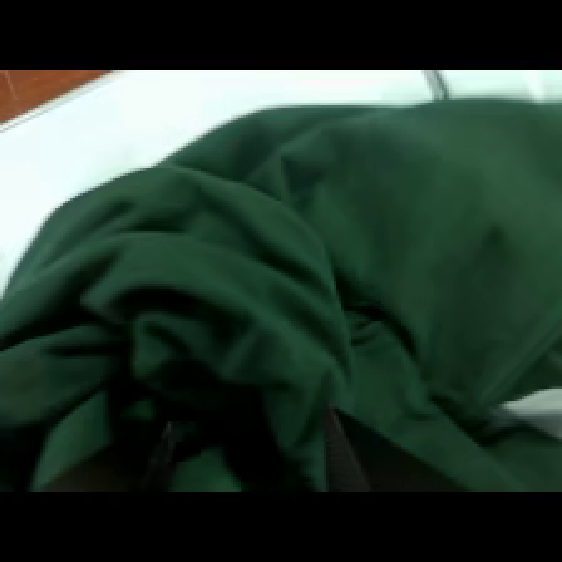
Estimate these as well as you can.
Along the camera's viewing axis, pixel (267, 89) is three hundred fifty-seven millimetres out.
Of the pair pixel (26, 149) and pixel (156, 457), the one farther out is pixel (26, 149).
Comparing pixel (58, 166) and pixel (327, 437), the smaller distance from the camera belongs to pixel (327, 437).
